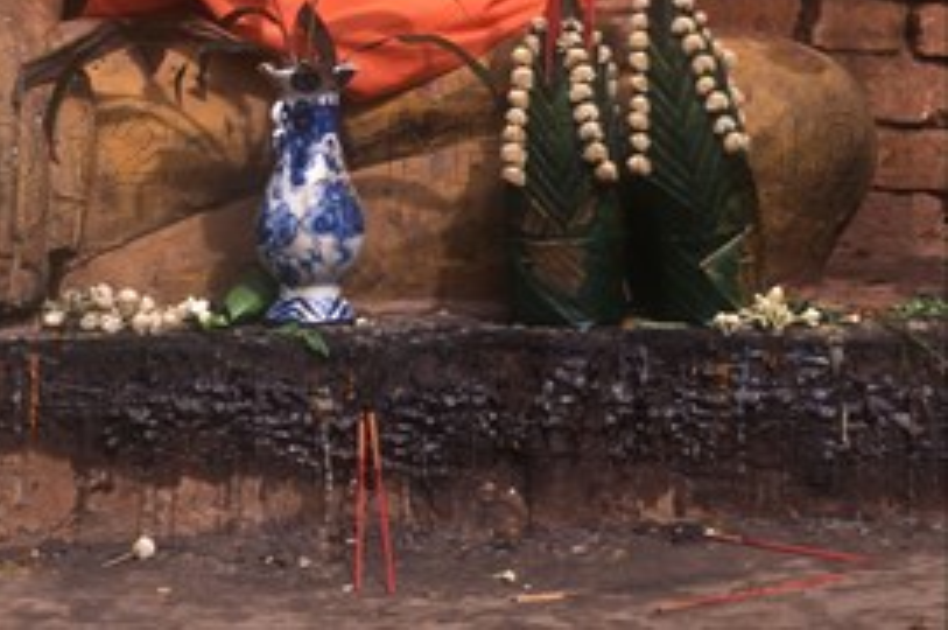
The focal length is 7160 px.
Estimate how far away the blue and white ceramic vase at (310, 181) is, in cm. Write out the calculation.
Endpoints: (306, 65), (306, 329)
Real size ≈ 38.8 cm
Size in pixels = 329 - 65 = 264 px
Distance from the camera = focal length × real size / size in pixels = 7160 × 38.8 / 264 = 1052.3 cm
